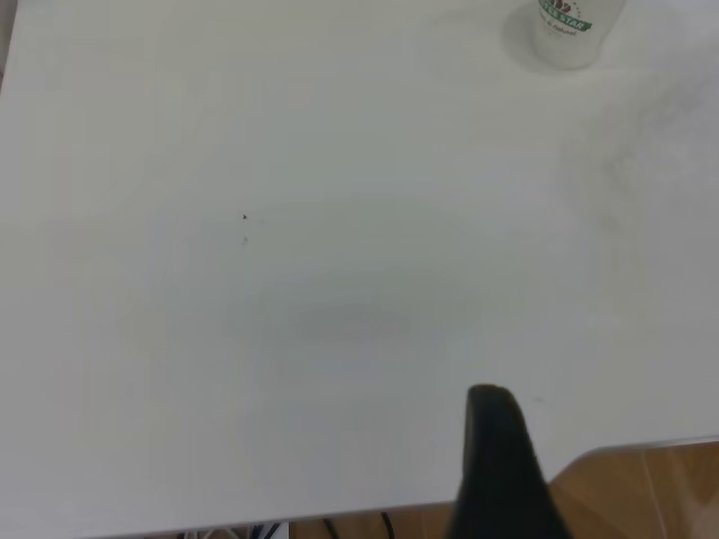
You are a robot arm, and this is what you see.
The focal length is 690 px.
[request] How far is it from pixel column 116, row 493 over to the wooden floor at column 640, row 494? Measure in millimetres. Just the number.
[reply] 1122
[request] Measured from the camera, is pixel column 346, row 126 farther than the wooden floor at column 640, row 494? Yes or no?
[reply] No.
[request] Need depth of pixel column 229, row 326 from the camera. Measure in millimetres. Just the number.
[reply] 505
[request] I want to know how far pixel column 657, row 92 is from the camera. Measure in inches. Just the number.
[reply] 22.9
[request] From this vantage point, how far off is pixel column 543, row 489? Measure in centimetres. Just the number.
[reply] 9.4
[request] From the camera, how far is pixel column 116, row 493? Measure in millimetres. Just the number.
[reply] 457
